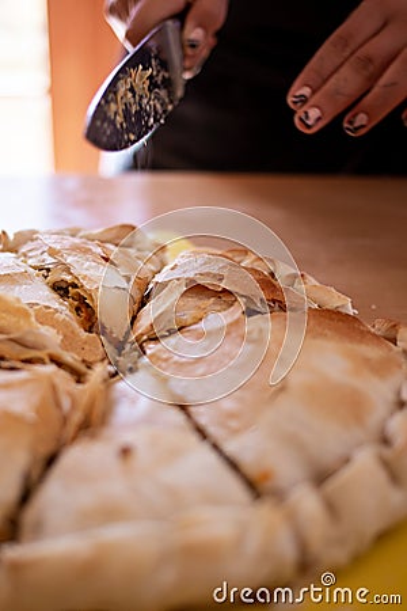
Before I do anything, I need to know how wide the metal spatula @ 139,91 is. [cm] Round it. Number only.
5

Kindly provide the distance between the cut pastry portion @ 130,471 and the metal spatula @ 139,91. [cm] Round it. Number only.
43

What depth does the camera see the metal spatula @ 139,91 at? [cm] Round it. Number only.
96

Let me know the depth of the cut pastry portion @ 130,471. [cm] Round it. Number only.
60

